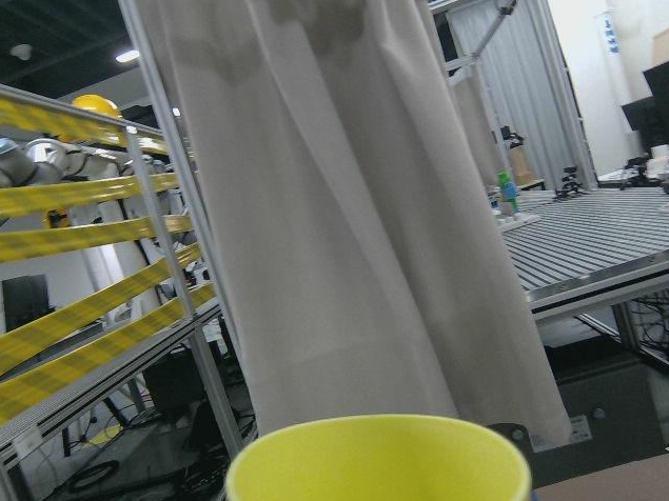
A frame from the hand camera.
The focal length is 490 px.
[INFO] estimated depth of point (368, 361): 36.1 in
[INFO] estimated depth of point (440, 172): 32.2 in
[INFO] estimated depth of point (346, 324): 36.2 in
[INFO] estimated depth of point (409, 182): 34.2 in
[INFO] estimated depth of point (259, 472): 6.1 in
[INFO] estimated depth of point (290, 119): 34.9 in
